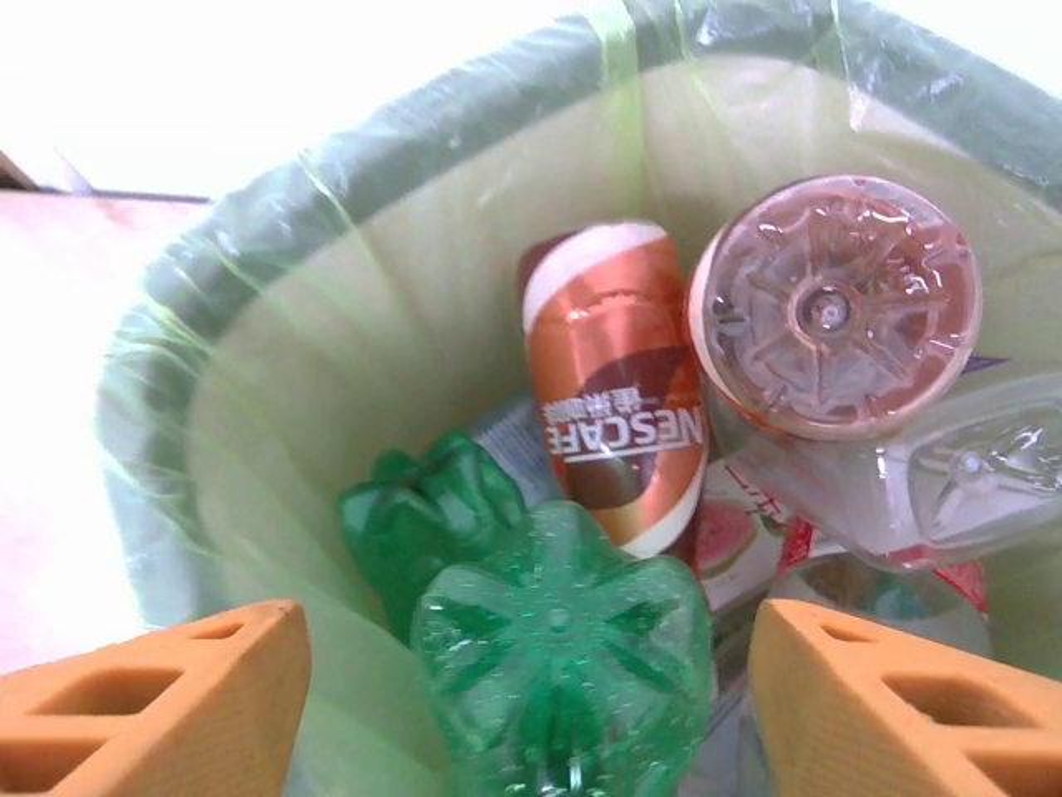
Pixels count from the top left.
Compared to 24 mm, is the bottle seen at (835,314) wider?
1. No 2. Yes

2.

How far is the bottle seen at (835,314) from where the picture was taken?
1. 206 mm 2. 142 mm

2.

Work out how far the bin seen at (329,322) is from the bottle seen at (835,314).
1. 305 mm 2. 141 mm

2.

